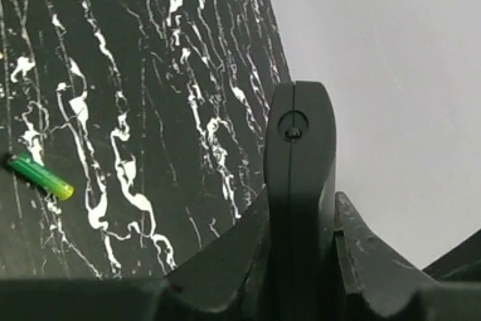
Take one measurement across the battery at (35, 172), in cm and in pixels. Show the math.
True size ≈ 4.4 cm
Edge pixels: (9, 156), (70, 195)
Size in the image = √((70 - 9)² + (195 - 156)²) = 72 px
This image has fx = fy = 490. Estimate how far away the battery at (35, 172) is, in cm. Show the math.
Distance from the camera = focal length × true size / size in the image = 490 × 4.4 / 72 = 29.9 cm
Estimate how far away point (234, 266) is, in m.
0.086
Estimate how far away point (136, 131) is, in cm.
39.7
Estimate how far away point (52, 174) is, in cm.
30.6
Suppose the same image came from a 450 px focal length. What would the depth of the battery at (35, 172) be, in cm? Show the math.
Distance from the camera = focal length × true size / size in the image = 450 × 4.4 / 72 = 27.5 cm
